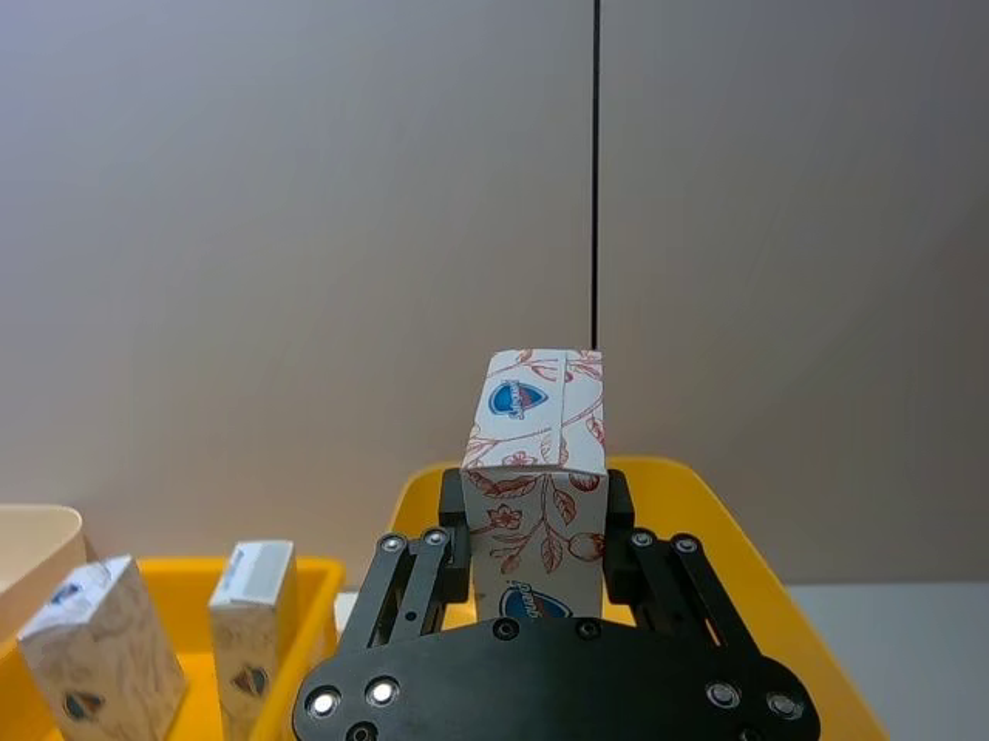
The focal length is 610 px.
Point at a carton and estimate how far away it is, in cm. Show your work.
Pixel: (533, 474)
Edge pixels: (463, 485), (606, 481)
Apparent size = sqrt((606 - 463)**2 + (485 - 481)**2) = 143 px
Physical size ~ 3.5 cm
Distance = focal length * physical size / apparent size = 610 * 3.5 / 143 = 14.9 cm
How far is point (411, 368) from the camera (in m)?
0.438
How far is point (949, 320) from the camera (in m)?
0.416
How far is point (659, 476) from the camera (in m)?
0.440
